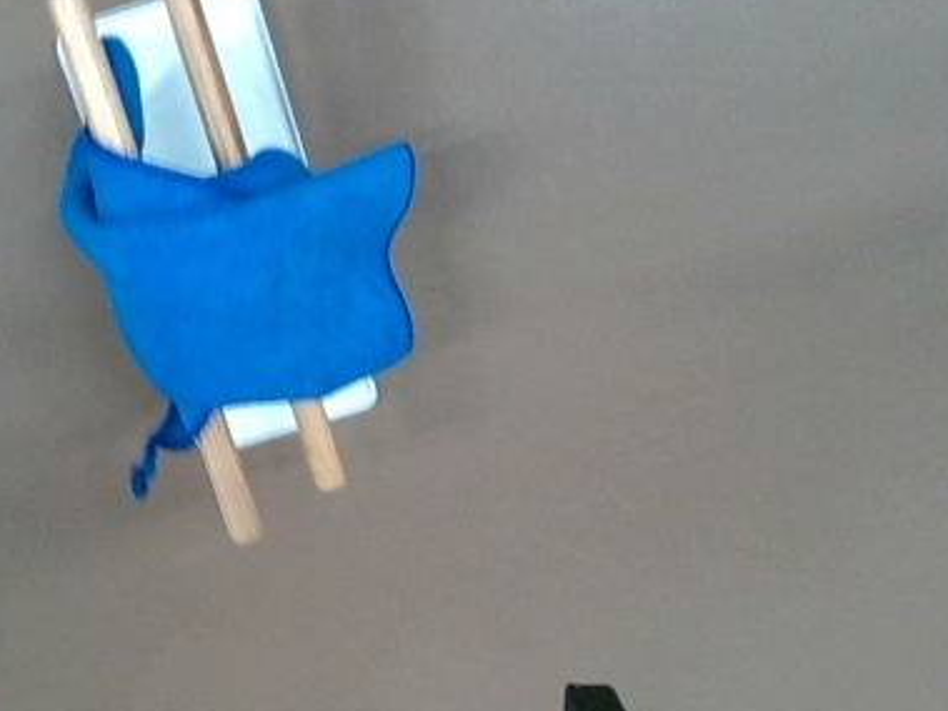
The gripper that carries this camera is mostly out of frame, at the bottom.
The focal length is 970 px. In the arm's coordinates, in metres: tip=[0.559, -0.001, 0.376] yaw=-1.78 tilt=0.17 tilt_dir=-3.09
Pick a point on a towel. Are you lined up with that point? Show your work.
Towel: pixel (248, 286)
Where the gripper would land: (291, 331)
Gap right in the image: about -0.017 m
Gap up in the image: about 0.022 m
Image right, in the arm's axes = (cos(yaw), sin(yaw)) = (cos(-1.78), sin(-1.78)) = (-0.208, -0.978)
Image up, in the arm's axes = (-sin(yaw), cos(yaw)) = (0.978, -0.208)
Move = gap right * image right + gap up * image up = -0.017 * (-0.208, -0.978) + 0.022 * (0.978, -0.208) = (0.025, 0.012) m
Target = tip + move = (0.559, -0.001) + (0.025, 0.012) = (0.584, 0.011) m
Distance to move = sqrt(0.025^2 + 0.012^2) = 0.028 m
Lined up (within 0.02 m)? 0.028 >= 0.02, so no
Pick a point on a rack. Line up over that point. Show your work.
Rack: pixel (248, 38)
Where the gripper would land: (291, 331)
Gap right in the image: about -0.020 m
Gap up in the image: about 0.127 m
Image right, in the arm's axes = (cos(yaw), sin(yaw)) = (cos(-1.78), sin(-1.78)) = (-0.208, -0.978)
Image up, in the arm's axes = (-sin(yaw), cos(yaw)) = (0.978, -0.208)
Move = gap right * image right + gap up * image up = -0.020 * (-0.208, -0.978) + 0.127 * (0.978, -0.208) = (0.128, -0.007) m
Target = tip + move = (0.559, -0.001) + (0.128, -0.007) = (0.687, -0.008) m
Distance to move = sqrt(0.128^2 + (-0.007)^2) = 0.128 m
Already lined up (within 0.02 m)? 0.128 >= 0.02, so no
